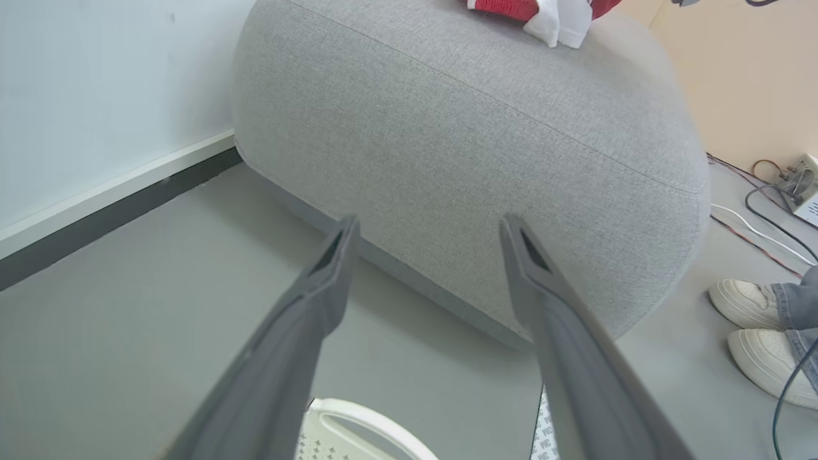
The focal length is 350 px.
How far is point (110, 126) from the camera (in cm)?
38.7
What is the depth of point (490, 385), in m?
0.424
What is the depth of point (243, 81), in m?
0.395
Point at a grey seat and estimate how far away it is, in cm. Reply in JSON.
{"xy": [427, 125], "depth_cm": 32.4}
